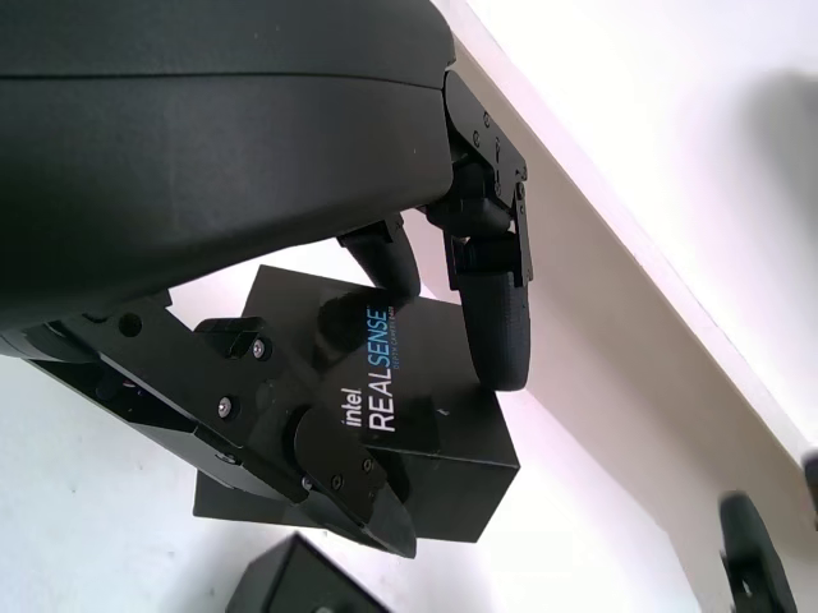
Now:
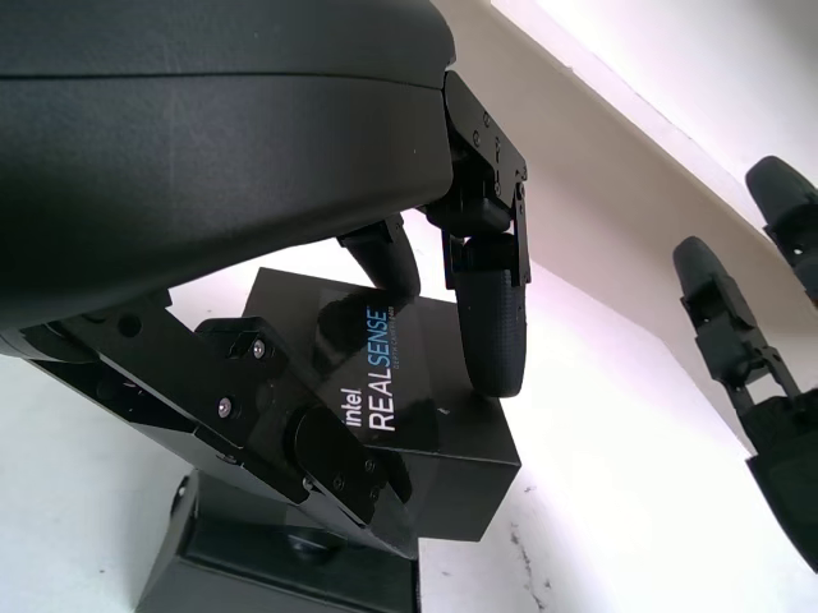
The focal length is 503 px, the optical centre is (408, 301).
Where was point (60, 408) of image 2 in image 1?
[103, 531]
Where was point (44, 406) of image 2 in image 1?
[90, 528]
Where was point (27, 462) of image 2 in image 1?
[63, 587]
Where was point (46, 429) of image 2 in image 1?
[87, 553]
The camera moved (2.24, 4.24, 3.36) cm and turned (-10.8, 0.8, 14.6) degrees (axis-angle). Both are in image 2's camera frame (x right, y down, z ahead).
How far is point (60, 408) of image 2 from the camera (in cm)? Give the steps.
Same point in image 1: (103, 531)
Lens distortion: small
Without the rotation = (103, 531) rotated by (10.8, -0.8, -14.6) degrees = (169, 490)
Disparity in x = 169 - 60 = 109 px
Pixels from centre = 169 - 408 = -239 px
Depth = (focal length × move right - pixels from centre × move ahead) / disparity = (503 × 2.24 - (-239) × 3.36) / 109 = (1126.72 - (-803.04)) / 109 = 1929.76 / 109 = 17.7 cm
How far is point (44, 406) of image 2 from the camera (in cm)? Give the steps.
Same point in image 1: (90, 528)
Lens distortion: small
Without the rotation = (90, 528) rotated by (10.8, -0.8, -14.6) degrees = (156, 491)
Disparity in x = 156 - 44 = 112 px
Pixels from centre = 156 - 408 = -252 px
Depth = (focal length × move right - pixels from centre × move ahead) / disparity = (503 × 2.24 - (-252) × 3.36) / 112 = (1126.72 - (-846.72)) / 112 = 1973.44 / 112 = 17.6 cm
